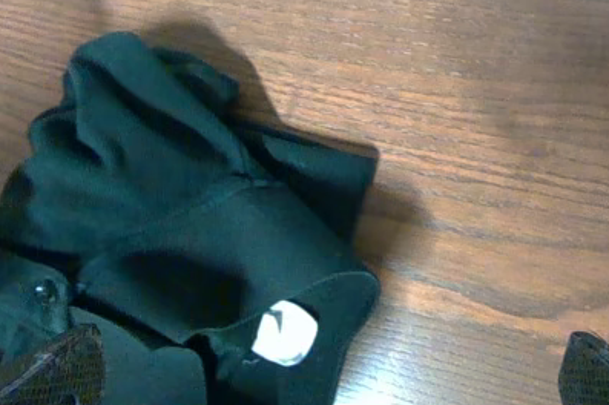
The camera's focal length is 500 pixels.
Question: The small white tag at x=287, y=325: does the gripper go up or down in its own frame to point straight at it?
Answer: Down.

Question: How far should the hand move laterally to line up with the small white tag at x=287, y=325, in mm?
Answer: 25 millimeters to the left.

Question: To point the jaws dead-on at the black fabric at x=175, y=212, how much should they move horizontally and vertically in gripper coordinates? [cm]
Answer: 8.8 centimeters to the left; 5.6 centimeters down.

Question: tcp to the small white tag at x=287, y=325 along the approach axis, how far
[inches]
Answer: About 5.3 inches.

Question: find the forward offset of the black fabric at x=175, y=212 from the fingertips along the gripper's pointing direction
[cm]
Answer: About 17.1 centimeters.

